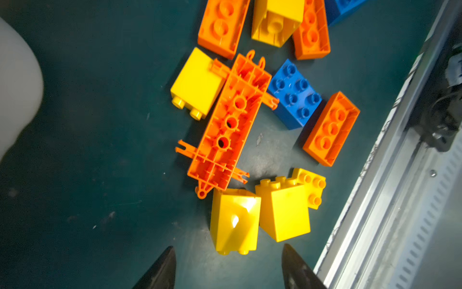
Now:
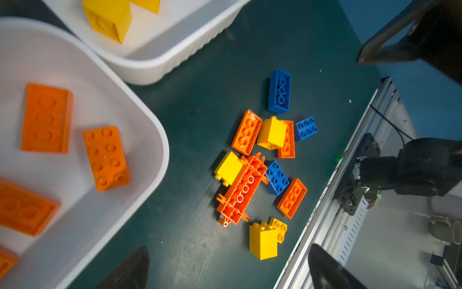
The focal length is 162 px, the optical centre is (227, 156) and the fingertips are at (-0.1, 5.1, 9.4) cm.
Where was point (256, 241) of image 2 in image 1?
[267, 210]
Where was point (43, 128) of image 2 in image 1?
out of view
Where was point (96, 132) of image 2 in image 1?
out of view
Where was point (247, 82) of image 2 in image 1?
out of view
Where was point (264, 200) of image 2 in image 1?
[277, 141]
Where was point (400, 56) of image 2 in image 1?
out of view
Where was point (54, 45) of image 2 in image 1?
out of view
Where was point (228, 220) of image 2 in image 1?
[206, 186]
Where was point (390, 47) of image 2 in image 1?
out of view
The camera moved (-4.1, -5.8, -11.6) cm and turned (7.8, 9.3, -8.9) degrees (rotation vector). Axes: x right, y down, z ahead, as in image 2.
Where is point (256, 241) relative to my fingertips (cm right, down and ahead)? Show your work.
In image 1: (267, 210)
Lens distortion: small
With the camera's turn undone = (267, 210) rotated by (-7.8, -9.3, 8.9) degrees = (231, 238)
Disparity in x = 231 − 256 = -25 px
Pixels from centre = 231 − 227 = 4 px
Depth = (focal length × move right − pixels from centre × move ahead) / disparity = (162 × (-4.1) − 4 × (-11.6)) / (-25) = (-664.2 − (-46.4)) / (-25) = -617.8 / (-25) = 24.7 cm
Right of the camera ≈ 4.4 cm
Down from the camera ≈ 12.1 cm
Offset = (right, down, depth) − fingertips = (4.4, 12.1, 24.7) − (-0.1, 5.1, 9.4) = (4.5, 7.0, 15.3) cm
If I closed now, would that point be between the fingertips? no
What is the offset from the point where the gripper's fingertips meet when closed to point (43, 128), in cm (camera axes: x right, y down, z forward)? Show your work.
In image 1: out of view, so can't triangulate
Depth ≈ 16.0 cm
Right of the camera = (x − centre x) × depth / focal length = (43 − 227) × 16.0 / 162 = -18.2 cm
Down from the camera = (y − centre y) × depth / focal length = (128 − 156) × 16.0 / 162 = -2.8 cm
Offset = (right, down, depth) − fingertips = (-18.2, -2.8, 16.0) − (-0.1, 5.1, 9.4) = (-18.1, -7.9, 6.6) cm
If I closed now, would that point be between the fingertips? no
